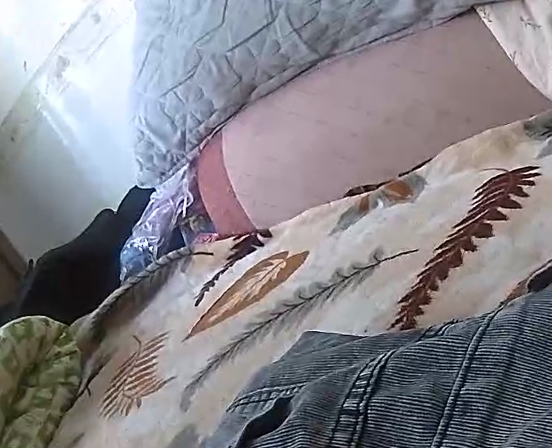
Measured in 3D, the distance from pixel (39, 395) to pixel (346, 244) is fifty centimetres.
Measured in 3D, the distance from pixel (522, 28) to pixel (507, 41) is two centimetres.
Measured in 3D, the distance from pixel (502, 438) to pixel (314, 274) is thirty-seven centimetres.
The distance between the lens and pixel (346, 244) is fifty-two centimetres.
